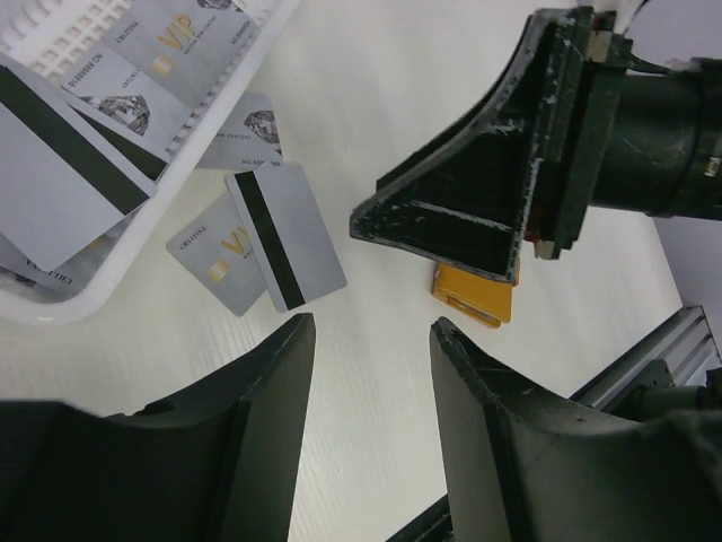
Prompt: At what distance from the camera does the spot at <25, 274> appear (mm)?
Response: Estimated at 178 millimetres.

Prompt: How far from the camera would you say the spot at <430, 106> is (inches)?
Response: The spot at <430, 106> sits about 15.1 inches away.

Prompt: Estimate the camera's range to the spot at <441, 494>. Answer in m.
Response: 0.293 metres from the camera.

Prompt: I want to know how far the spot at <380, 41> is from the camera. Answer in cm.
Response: Roughly 36.4 centimetres.

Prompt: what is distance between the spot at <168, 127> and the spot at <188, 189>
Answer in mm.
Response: I get 34 millimetres.

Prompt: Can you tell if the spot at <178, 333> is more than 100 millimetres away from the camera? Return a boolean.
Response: true

